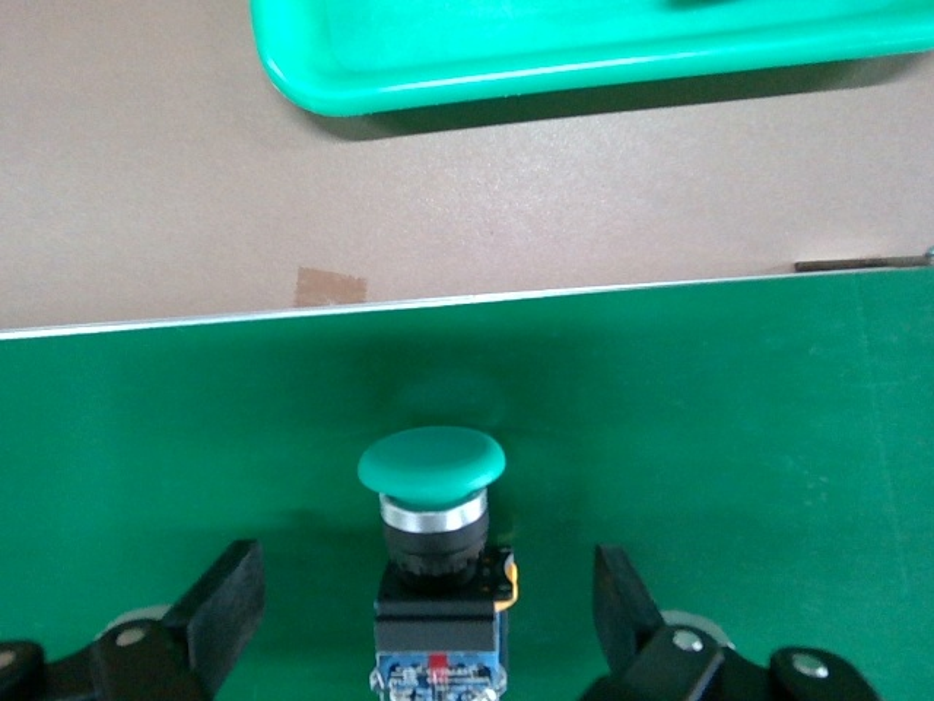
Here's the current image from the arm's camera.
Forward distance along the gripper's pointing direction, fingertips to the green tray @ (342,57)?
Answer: I'd say 0.076 m.
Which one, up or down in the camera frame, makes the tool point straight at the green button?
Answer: Up from the camera's view.
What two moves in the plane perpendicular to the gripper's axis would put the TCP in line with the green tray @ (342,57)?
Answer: It's 0.039 m left and 0.168 m up.
